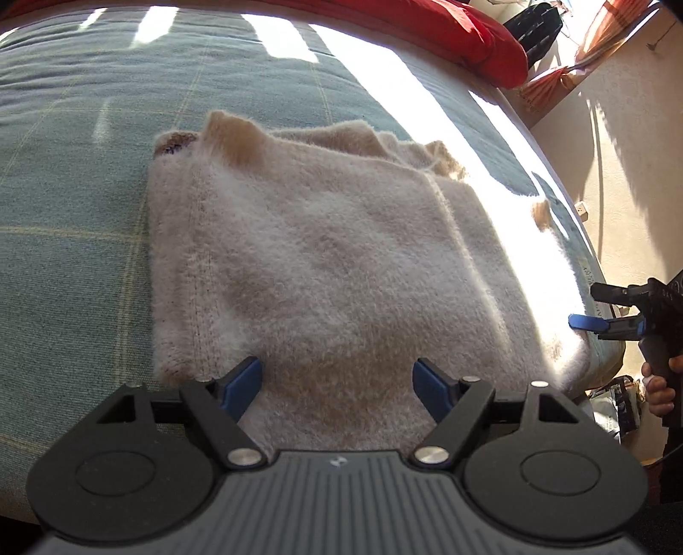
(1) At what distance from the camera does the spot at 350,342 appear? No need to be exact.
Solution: Roughly 18 centimeters from the viewpoint.
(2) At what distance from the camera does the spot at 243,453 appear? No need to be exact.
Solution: Roughly 6 centimeters from the viewpoint.
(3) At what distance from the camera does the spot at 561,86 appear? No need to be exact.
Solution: Roughly 133 centimeters from the viewpoint.
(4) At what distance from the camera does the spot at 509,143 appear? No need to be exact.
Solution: Roughly 58 centimeters from the viewpoint.
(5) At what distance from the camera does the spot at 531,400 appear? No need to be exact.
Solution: Roughly 8 centimeters from the viewpoint.
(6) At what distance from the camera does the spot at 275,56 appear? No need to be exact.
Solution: Roughly 36 centimeters from the viewpoint.
